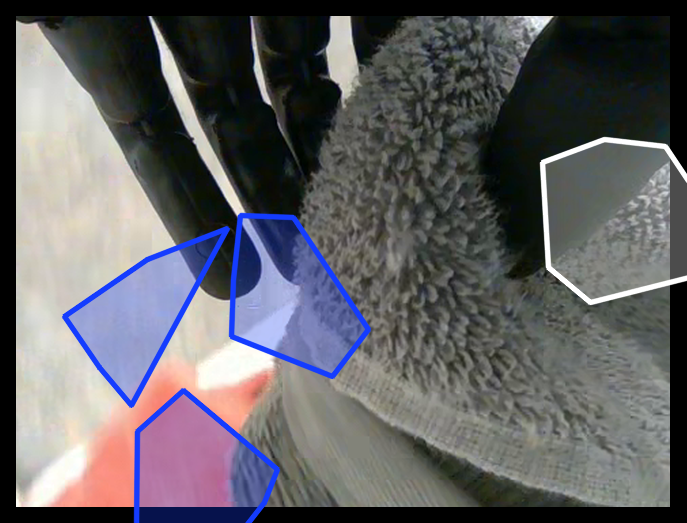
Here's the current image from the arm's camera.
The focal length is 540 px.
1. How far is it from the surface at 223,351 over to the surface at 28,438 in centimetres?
24.1
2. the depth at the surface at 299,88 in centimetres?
13.8
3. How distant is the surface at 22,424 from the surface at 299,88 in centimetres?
65.1
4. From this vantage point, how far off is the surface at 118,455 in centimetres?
39.4
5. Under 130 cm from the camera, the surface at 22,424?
Yes.
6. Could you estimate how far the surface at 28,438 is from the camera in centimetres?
63.1
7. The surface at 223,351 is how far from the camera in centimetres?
68.3
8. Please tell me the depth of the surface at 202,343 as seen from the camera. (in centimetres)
67.7
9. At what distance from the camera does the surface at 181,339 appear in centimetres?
66.8
